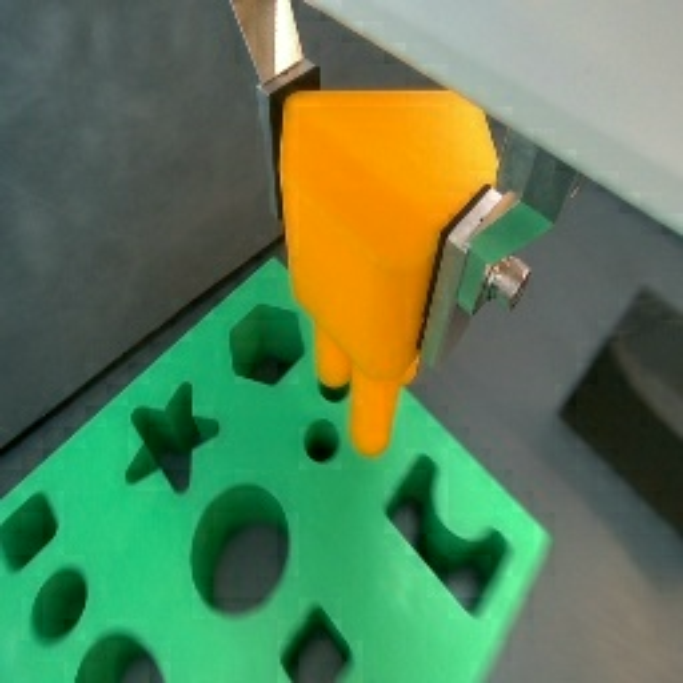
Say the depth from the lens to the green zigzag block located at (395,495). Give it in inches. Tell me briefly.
I can't spot any green zigzag block.
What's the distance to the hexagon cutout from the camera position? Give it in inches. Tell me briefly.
Depth: 12.6 inches.
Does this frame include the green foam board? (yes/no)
Yes
